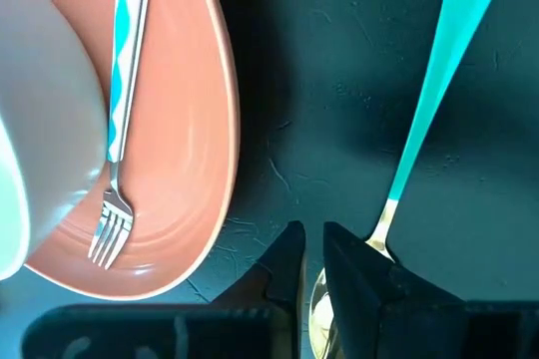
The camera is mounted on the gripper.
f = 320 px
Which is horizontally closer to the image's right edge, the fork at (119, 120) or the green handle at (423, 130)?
the green handle
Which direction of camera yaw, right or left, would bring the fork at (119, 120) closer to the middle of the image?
left
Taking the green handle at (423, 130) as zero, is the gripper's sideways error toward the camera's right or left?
left
